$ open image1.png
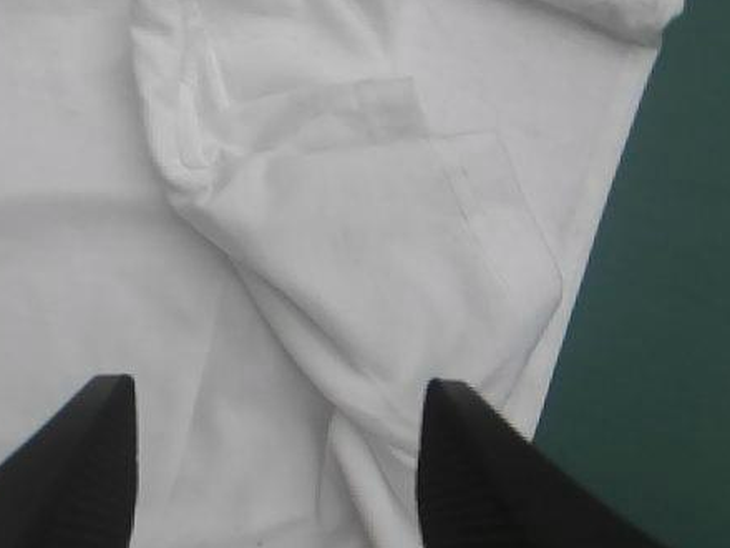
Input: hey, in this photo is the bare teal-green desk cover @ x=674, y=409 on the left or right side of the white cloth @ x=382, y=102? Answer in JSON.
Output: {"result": "right"}
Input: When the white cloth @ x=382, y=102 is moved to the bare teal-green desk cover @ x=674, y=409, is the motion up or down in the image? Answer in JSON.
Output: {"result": "down"}
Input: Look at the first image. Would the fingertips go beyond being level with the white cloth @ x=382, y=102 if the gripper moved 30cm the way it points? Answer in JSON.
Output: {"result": true}
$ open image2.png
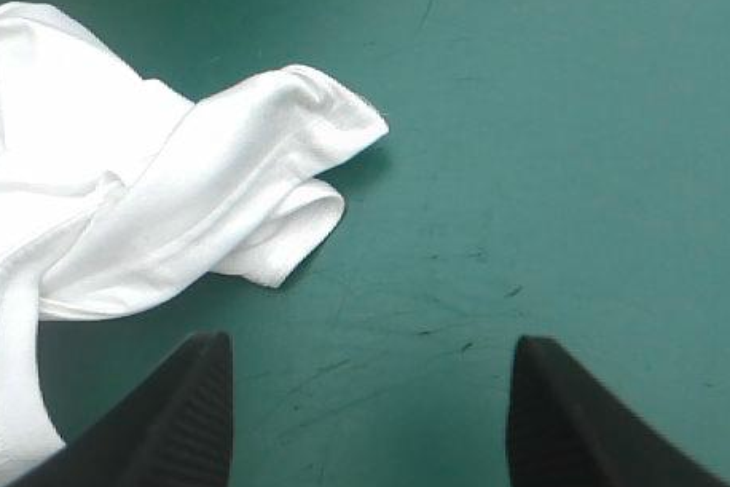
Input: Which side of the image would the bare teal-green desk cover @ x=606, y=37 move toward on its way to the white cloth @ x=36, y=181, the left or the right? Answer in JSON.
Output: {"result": "left"}
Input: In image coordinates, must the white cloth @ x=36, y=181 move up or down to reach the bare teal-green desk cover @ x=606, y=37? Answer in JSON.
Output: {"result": "up"}
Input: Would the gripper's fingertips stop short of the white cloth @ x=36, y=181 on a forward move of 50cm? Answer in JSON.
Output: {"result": false}
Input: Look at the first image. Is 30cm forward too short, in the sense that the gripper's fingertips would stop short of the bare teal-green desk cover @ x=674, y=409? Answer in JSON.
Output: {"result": false}
